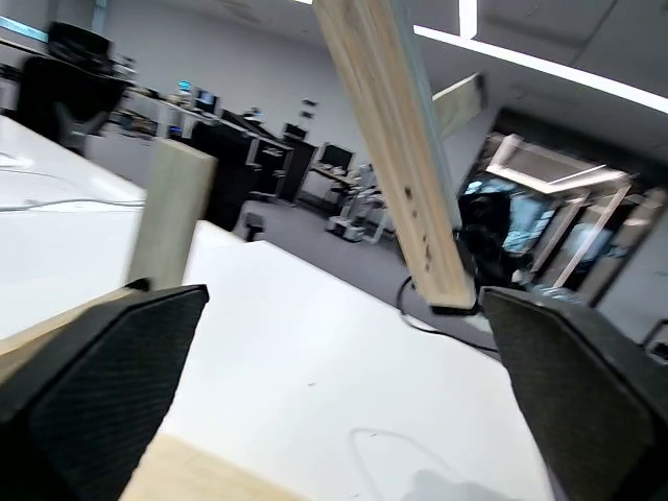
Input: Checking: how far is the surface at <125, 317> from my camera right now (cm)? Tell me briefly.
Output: Seen from the camera, the surface at <125, 317> lies at a depth of 6.4 centimetres.
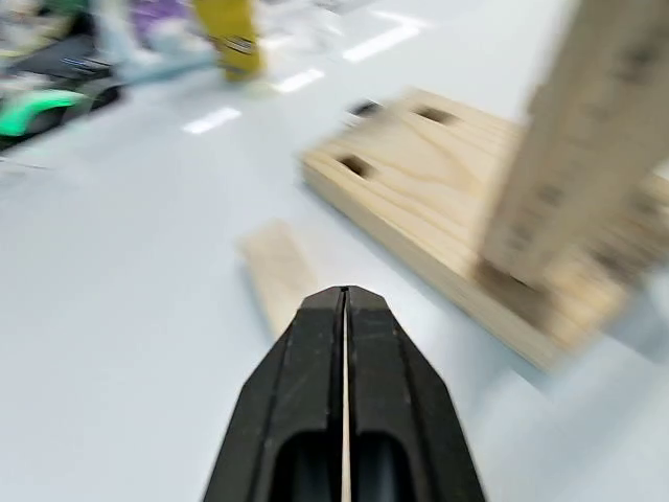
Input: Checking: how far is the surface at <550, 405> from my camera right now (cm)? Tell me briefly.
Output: Seen from the camera, the surface at <550, 405> lies at a depth of 14.9 centimetres.
